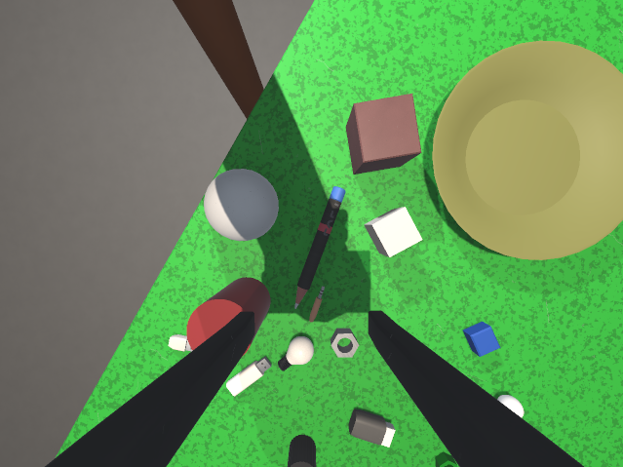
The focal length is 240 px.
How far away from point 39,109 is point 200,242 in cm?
142.1

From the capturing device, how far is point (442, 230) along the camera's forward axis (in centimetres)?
26.0

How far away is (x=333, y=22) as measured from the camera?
0.824ft

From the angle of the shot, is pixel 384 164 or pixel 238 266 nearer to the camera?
pixel 384 164

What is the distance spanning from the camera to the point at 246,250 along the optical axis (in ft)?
0.86

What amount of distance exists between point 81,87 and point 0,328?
3.730 feet

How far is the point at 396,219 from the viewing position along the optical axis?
224mm

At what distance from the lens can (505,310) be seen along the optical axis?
0.26m

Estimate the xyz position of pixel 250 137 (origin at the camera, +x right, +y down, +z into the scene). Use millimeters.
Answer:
(-67, -104, 256)

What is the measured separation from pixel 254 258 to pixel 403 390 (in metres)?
0.22

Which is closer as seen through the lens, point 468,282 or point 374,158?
point 374,158

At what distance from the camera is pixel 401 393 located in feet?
0.88

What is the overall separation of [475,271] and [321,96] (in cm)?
25.5

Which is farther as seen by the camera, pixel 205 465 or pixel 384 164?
pixel 205 465

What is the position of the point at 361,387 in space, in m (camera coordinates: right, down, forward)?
(0.056, 0.173, 0.267)

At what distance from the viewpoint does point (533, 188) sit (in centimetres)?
25.4

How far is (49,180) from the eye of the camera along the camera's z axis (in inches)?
40.87
